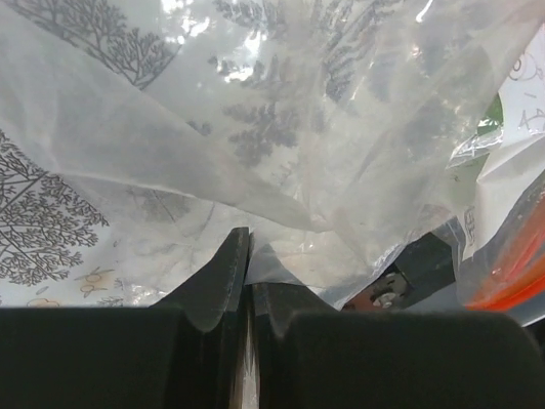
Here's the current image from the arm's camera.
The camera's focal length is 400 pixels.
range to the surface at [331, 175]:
7 inches
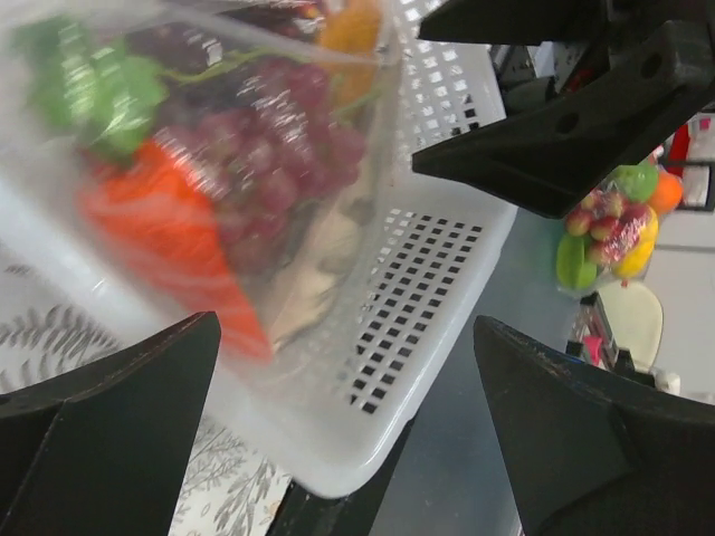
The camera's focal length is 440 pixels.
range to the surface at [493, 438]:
23 inches
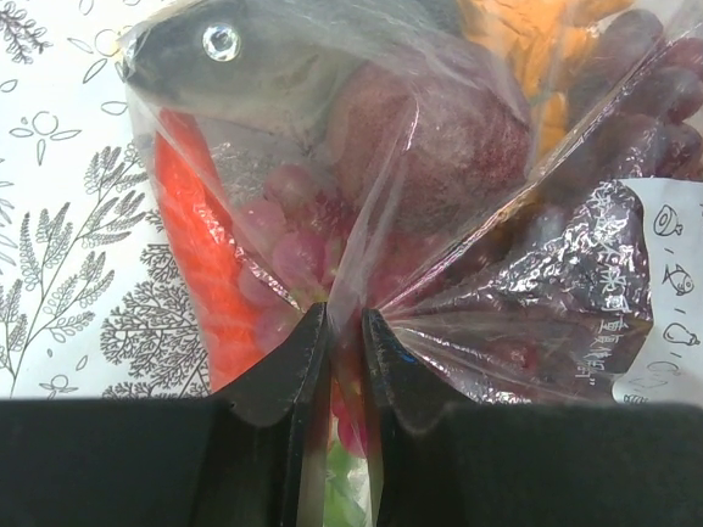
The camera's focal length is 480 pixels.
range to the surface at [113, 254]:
7 inches
